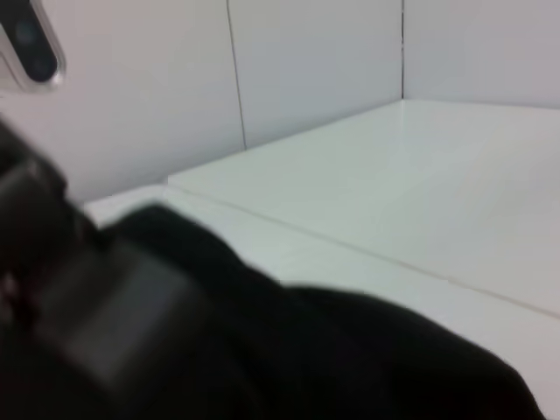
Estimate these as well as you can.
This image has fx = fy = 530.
How do the spot at pixel column 404, row 57 and the spot at pixel column 255, row 76 compare, which is closer to the camera?
the spot at pixel column 255, row 76
Which is further off, the spot at pixel column 415, row 65 or the spot at pixel column 178, row 130?
the spot at pixel column 415, row 65
I'm trying to figure out if the spot at pixel column 101, row 203 or the spot at pixel column 514, row 212 is closer to the camera. Which?
the spot at pixel column 514, row 212
Estimate the camera's range to the spot at pixel column 159, row 73.
77.3 centimeters
What is the true 3D distance from the spot at pixel column 159, row 73 to the spot at pixel column 178, row 130?
8.7 centimeters
